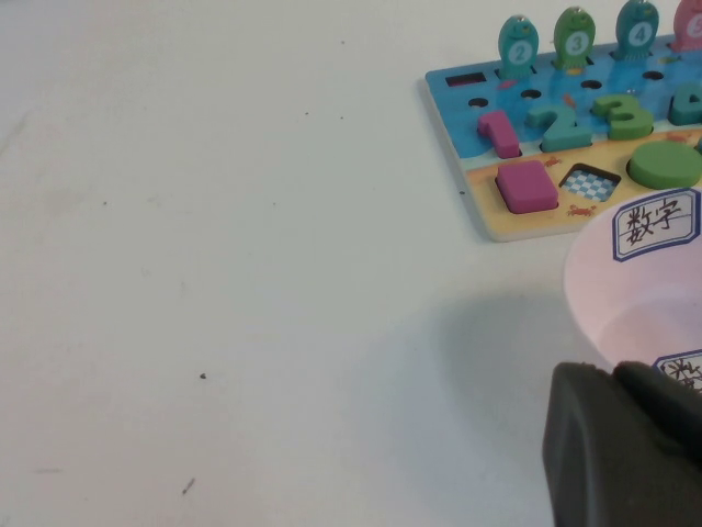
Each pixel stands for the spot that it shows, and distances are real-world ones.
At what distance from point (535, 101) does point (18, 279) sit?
1.141 ft

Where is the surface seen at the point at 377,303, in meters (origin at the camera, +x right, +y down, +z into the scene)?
(0.013, 0.017, 0.347)

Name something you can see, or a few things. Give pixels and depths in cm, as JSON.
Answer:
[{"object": "pink bowl", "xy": [636, 286], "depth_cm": 31.6}]

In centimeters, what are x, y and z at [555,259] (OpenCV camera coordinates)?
(10.8, -0.6, 35.8)

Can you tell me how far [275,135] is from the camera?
1.558 feet

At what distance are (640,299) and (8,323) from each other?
12.77 inches

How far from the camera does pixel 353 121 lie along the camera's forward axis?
482 millimetres

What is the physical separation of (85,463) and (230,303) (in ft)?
0.347

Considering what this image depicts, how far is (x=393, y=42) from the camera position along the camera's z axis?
1.860ft

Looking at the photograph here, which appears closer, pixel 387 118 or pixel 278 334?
pixel 278 334

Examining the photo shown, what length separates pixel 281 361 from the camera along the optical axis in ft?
1.061

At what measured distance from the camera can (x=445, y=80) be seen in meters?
0.502

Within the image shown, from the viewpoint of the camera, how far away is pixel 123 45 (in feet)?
1.966

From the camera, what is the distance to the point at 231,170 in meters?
0.448

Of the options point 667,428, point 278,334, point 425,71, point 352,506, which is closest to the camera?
point 667,428

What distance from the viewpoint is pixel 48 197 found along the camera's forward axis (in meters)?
0.442

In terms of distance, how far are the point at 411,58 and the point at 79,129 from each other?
26.4 centimetres

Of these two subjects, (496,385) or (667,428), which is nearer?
(667,428)
